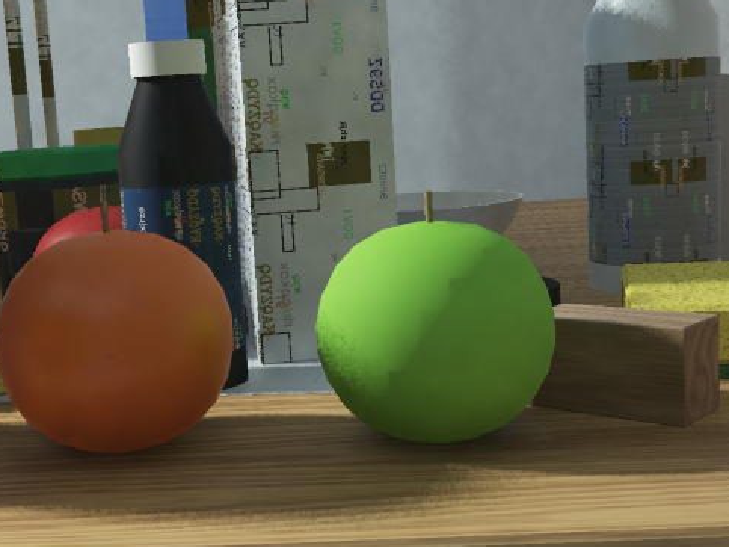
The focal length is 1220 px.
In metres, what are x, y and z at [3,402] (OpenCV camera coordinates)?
(-0.146, 0.052, 0.483)

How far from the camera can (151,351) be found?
0.371 meters

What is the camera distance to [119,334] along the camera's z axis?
368mm

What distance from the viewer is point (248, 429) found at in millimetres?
424

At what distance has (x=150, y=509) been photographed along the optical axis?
344 mm

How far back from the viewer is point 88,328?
0.368m

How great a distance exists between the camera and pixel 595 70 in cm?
65.1

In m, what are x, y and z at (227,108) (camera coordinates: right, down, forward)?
(-0.068, -0.082, 0.601)

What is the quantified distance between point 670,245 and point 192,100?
0.288 m

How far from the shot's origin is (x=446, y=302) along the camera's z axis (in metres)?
0.363

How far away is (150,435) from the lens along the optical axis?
0.386 m

